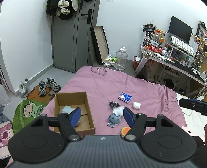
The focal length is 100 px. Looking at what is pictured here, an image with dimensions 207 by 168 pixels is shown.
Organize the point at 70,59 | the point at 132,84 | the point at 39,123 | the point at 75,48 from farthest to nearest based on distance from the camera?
the point at 70,59, the point at 75,48, the point at 132,84, the point at 39,123

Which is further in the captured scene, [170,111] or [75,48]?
[75,48]

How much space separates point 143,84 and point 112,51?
0.72 meters

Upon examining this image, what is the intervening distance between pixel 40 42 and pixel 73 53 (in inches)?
23.00

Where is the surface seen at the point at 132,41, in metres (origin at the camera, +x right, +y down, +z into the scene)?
(0.386, -0.565, 1.080)

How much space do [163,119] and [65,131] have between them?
0.301 ft

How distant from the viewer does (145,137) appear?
0.06 m

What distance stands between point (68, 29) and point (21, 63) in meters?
0.84

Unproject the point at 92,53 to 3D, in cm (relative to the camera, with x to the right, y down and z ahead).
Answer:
(-9.6, -32.4, 90.7)

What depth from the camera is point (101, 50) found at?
1030 millimetres

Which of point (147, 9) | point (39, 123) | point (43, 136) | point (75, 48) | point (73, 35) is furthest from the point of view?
point (75, 48)

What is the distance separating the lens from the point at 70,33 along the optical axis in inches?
48.67

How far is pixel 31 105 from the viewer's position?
923mm

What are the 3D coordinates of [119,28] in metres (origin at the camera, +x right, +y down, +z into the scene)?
(0.218, -0.726, 1.030)

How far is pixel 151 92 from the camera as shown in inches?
25.96

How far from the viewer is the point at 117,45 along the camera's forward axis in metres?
1.18

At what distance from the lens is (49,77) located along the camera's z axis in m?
1.42

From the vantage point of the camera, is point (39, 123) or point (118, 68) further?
point (118, 68)

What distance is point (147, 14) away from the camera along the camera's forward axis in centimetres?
81.1

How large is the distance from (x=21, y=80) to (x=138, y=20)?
5.701 feet

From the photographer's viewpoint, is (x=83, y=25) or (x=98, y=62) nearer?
(x=98, y=62)

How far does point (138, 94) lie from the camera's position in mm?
640

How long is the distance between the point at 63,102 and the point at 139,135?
0.46 meters
